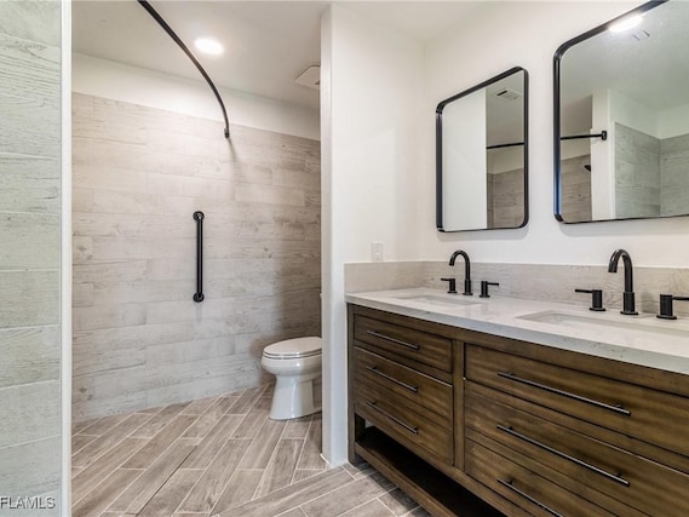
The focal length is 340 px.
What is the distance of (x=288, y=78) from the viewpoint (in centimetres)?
268

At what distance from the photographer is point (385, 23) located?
2.03m

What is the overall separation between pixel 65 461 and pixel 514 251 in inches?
77.5

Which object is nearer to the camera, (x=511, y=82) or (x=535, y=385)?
(x=535, y=385)

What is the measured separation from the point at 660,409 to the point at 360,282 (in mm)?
1362

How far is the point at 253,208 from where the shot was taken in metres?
2.98

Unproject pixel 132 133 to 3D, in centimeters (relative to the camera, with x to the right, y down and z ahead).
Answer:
(-151, -90, 254)

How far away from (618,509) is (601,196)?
1.15 m

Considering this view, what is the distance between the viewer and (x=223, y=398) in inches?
109

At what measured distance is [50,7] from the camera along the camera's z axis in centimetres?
105

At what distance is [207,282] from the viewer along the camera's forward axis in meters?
2.78

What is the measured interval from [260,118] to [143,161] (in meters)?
1.00

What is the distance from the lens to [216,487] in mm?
1698

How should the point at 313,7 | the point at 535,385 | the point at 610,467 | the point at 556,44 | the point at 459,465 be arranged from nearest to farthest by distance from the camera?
the point at 610,467, the point at 535,385, the point at 459,465, the point at 556,44, the point at 313,7

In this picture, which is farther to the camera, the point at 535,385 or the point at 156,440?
the point at 156,440

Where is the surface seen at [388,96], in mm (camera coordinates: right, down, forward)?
(270, -987, 2082)

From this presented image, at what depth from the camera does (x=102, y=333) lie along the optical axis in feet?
7.99

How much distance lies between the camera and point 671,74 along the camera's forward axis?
1.25 meters

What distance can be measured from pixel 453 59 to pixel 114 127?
7.64 ft

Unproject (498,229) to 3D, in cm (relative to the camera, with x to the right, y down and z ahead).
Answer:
(83, -16, 182)

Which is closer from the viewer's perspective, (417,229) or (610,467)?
(610,467)

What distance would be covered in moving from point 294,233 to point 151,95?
4.90 feet

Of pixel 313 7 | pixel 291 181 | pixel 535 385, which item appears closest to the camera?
pixel 535 385
